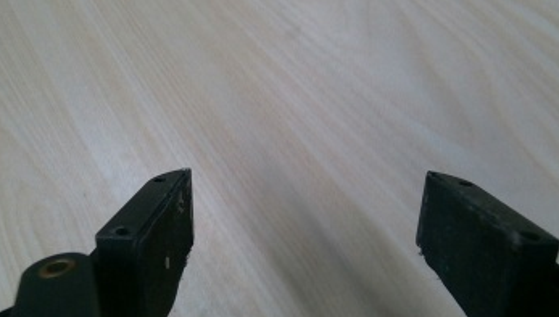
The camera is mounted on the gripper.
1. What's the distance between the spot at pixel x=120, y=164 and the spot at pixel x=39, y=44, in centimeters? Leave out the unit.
8.8
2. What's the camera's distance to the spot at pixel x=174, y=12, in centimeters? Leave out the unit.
17.5
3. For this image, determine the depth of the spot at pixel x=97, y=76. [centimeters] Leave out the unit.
17.2
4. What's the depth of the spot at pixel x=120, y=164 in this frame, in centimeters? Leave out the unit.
15.7
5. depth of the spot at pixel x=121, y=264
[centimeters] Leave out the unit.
6.3
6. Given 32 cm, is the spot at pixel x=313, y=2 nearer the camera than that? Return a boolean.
true
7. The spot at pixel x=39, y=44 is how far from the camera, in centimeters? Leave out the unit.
18.2
